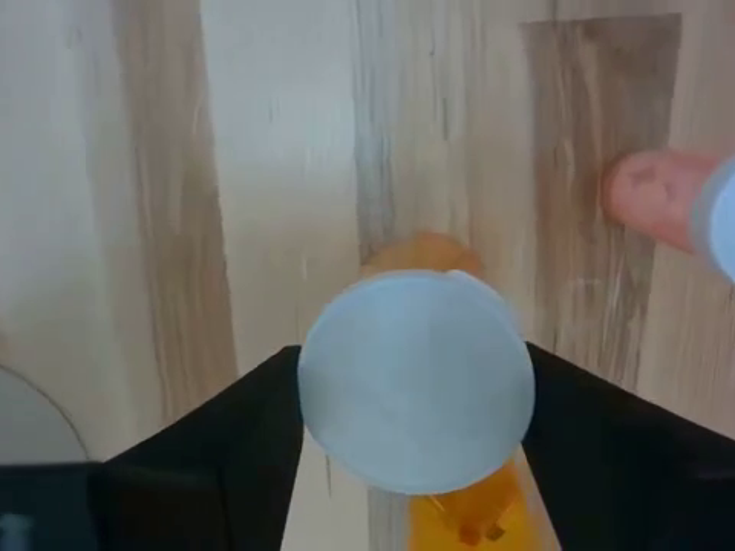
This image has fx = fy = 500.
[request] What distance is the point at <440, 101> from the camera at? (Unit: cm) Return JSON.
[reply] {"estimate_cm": 14.2}
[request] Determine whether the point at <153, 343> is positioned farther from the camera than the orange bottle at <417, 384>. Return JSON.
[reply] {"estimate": true}
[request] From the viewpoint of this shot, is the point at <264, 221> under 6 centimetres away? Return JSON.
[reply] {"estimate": false}
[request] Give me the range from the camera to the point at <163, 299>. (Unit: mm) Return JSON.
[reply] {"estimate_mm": 165}
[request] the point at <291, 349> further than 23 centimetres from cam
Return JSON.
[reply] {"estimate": false}
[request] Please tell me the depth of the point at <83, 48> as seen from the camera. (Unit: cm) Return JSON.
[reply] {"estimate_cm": 14.8}
